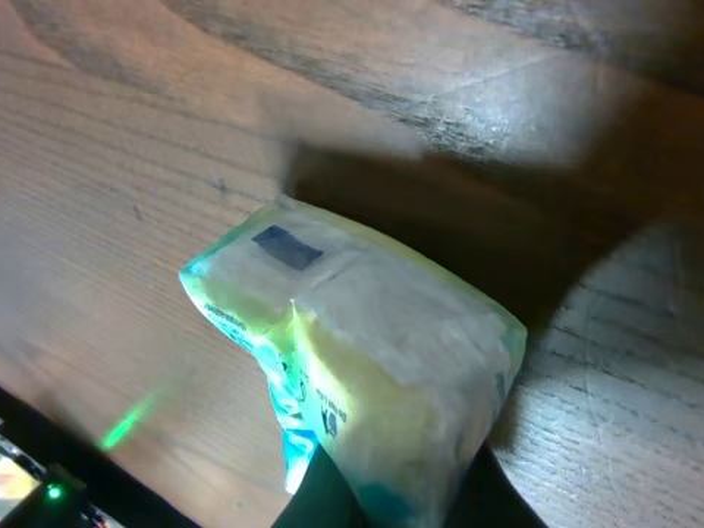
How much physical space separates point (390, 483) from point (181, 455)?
23.5cm

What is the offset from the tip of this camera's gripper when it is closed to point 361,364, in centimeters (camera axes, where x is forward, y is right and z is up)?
(-2.8, -0.6, 2.0)

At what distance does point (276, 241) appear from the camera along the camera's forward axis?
0.080 metres

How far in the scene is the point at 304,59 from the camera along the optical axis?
2.73 inches

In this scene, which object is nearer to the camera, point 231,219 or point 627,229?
point 627,229

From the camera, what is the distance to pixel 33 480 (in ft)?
1.483

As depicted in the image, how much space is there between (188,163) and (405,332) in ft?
0.197

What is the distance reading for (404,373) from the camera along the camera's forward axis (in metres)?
0.066

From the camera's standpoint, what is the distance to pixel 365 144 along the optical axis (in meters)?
0.073

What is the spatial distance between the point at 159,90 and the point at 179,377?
4.90 inches

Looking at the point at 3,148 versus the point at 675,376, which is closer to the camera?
the point at 675,376

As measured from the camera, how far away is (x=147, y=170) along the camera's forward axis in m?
0.110

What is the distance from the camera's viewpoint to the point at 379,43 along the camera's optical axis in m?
0.062

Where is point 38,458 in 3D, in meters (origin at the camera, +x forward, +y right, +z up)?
(0.451, -0.283, -0.176)

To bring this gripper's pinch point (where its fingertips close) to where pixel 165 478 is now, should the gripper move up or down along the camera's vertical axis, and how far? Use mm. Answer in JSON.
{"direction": "down", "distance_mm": 111}

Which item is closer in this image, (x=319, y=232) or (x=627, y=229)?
(x=627, y=229)

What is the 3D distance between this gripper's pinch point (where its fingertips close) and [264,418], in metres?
0.082

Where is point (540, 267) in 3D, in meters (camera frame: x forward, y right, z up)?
(0.069, 0.028, -0.001)

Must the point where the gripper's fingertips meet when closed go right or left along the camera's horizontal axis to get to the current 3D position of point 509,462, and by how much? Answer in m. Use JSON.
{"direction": "right", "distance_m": 0.028}

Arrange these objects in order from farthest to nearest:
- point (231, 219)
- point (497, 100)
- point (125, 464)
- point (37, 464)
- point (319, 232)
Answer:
point (37, 464)
point (125, 464)
point (231, 219)
point (319, 232)
point (497, 100)

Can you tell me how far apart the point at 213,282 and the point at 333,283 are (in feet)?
0.067

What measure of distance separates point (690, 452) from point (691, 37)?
0.066 meters

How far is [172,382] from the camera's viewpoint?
0.194 m

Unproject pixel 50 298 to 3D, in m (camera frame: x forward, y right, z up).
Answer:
(0.210, -0.127, -0.014)

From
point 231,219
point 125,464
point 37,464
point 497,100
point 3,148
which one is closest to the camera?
point 497,100

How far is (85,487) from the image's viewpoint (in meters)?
0.432

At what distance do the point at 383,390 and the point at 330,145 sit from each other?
39mm
